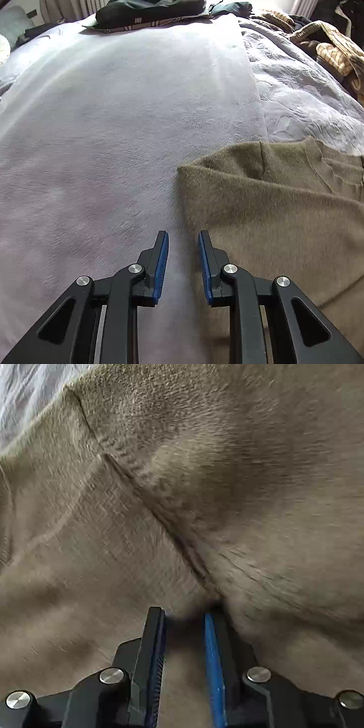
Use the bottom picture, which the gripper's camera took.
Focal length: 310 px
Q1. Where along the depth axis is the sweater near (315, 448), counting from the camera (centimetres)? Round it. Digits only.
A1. 10

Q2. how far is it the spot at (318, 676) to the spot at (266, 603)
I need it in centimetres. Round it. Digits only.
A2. 3

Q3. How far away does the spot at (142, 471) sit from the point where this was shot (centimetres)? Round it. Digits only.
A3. 13

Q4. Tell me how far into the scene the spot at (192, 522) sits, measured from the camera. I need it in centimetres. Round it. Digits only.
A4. 12

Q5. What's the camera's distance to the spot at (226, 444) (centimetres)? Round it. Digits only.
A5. 11

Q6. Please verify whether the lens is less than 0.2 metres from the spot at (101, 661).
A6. yes

